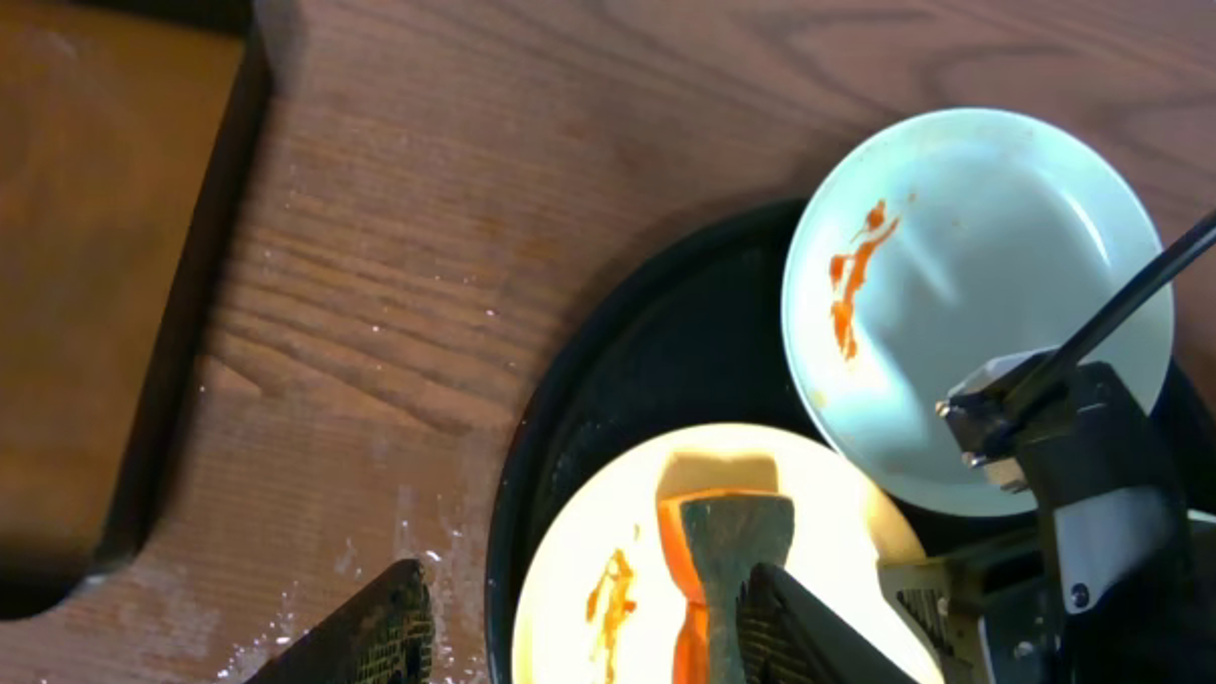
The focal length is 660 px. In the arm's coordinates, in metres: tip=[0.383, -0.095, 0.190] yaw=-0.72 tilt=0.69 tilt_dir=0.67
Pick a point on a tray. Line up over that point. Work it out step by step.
Tray: at (672, 364)
Spot straight below the gripper: (519, 539)
Offset right in the picture ≈ 0.070 m
Offset up in the picture ≈ 0.080 m
Picture right, in the arm's axes = (cos(yaw), sin(yaw)) = (cos(-0.72), sin(-0.72)) = (0.752, -0.659)
Picture up, in the arm's axes = (-sin(yaw), cos(yaw)) = (0.659, 0.752)
Move = offset right × picture right + offset up × picture up = 0.070 × (0.752, -0.659) + 0.080 × (0.659, 0.752) = (0.105, 0.014) m
New position = tip + move = (0.383, -0.095) + (0.105, 0.014) = (0.488, -0.081) m
Length of the move = √(0.105² + 0.014²) = 0.106 m
Lined up before moving (within 0.02 m)? 0.106 ≥ 0.02, so no
